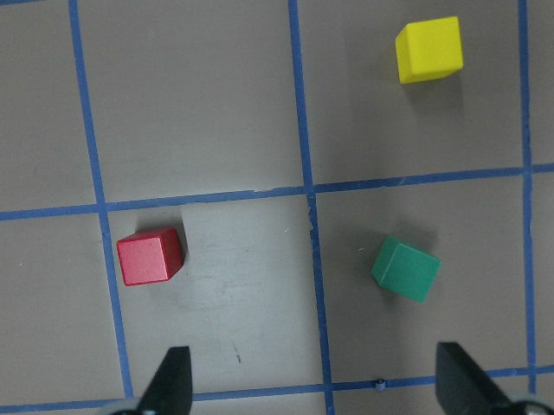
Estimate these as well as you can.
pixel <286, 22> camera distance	43.5 cm
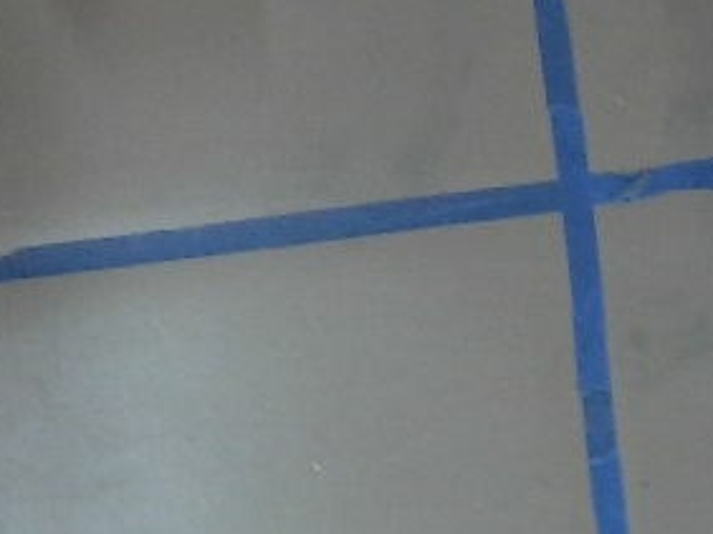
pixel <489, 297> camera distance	36.5 cm
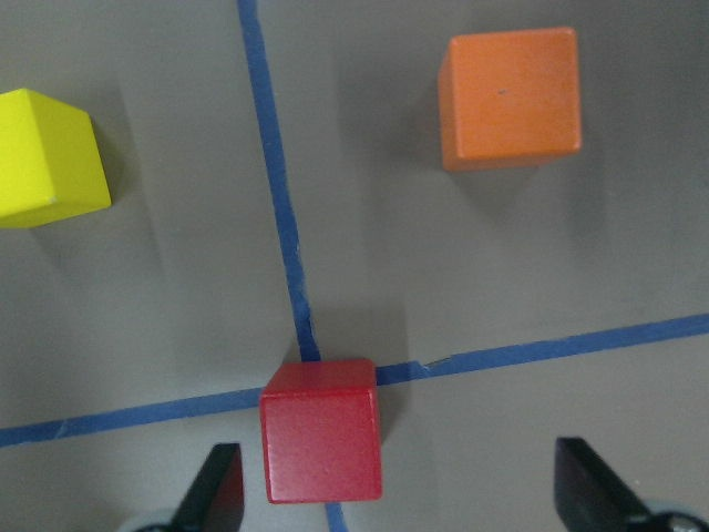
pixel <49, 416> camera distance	27.2 cm
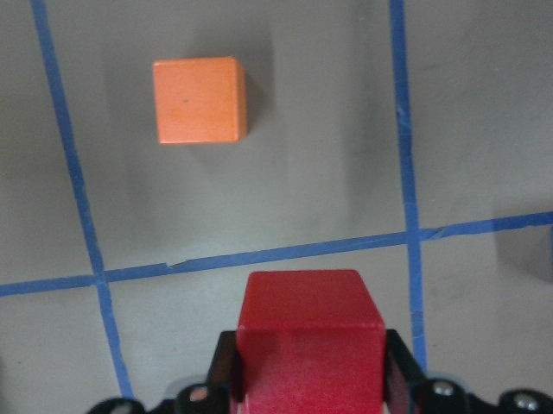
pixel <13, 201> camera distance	30.7 cm
